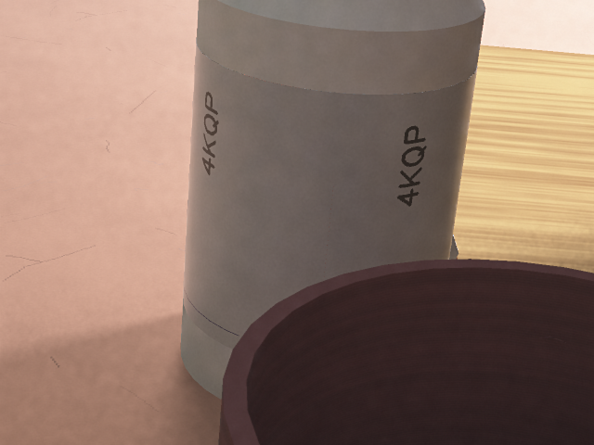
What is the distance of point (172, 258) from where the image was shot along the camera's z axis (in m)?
0.370

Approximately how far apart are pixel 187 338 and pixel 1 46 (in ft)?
0.907

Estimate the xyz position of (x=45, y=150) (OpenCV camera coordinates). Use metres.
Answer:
(-0.088, -0.025, 0.439)

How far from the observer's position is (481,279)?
0.197m

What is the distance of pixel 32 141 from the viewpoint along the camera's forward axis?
0.446 meters

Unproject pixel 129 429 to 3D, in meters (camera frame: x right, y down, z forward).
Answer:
(-0.038, 0.047, 0.287)

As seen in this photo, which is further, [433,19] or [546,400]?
[433,19]

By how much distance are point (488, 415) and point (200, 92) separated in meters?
0.112

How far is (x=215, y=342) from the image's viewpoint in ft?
0.977

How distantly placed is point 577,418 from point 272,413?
5.5 cm

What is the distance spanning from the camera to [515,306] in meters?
0.199

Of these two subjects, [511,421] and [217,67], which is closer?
[511,421]

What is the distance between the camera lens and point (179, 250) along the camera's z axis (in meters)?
0.375

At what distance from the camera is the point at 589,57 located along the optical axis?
59.9cm

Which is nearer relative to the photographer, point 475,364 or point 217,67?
point 475,364

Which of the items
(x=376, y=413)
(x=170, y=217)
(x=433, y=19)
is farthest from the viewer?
(x=170, y=217)

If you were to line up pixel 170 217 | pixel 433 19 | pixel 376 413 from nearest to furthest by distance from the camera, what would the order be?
pixel 376 413 → pixel 433 19 → pixel 170 217

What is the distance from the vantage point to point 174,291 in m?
0.351

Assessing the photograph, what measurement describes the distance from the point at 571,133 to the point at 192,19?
0.205 m

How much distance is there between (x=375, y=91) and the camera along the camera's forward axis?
0.263 meters

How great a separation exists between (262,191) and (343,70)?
0.110ft

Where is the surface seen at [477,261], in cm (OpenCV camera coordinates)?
(2.8, 0.6, 19.8)

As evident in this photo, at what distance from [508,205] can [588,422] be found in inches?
8.80
